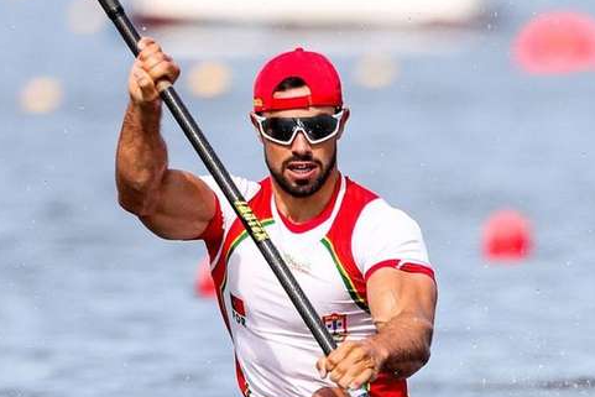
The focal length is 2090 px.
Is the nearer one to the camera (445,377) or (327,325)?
(327,325)

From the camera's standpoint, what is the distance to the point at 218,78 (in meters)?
30.5

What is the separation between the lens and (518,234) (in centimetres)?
1514

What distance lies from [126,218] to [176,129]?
6.39m

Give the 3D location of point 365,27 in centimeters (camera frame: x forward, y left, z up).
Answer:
(3578, -117, 292)

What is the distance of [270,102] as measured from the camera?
740cm

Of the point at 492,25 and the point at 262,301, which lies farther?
the point at 492,25

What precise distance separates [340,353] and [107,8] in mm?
1744

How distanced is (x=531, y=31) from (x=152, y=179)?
28195mm

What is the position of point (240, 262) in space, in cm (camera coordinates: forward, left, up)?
(770, 21, -24)

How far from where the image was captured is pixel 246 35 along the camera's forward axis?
116ft

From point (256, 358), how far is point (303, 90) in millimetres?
1064

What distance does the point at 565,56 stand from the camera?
31931 mm

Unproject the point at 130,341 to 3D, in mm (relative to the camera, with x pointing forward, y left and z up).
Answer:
(12406, 994, -854)

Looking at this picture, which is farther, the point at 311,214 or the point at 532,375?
the point at 532,375

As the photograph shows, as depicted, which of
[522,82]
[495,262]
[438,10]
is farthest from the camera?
[438,10]

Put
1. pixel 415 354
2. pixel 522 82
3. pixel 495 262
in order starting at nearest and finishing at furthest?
pixel 415 354 → pixel 495 262 → pixel 522 82

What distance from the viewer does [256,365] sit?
7798 mm

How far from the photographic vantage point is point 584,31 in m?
33.9

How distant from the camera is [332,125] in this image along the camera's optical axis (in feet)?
24.3

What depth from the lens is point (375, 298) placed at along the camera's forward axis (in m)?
7.39

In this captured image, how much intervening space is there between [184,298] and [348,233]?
6.42 meters

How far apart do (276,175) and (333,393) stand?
2.68ft
